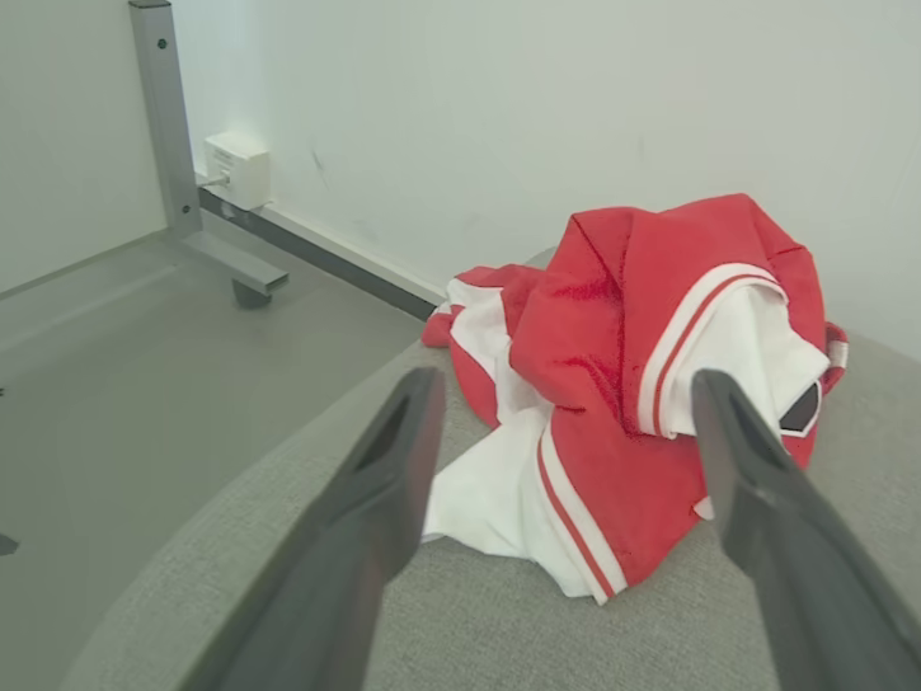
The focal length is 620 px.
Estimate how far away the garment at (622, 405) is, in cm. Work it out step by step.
Real size ≈ 15.4 cm
Edges: (547, 264), (689, 530)
Size in pixels = √((689 − 547)² + (530 − 264)²) = 302 px
Depth = focal length × real size / size in pixels = 620 × 15.4 / 302 = 31.6 cm
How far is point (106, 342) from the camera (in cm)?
76.8
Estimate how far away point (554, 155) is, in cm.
70.0
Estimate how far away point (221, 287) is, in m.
0.906
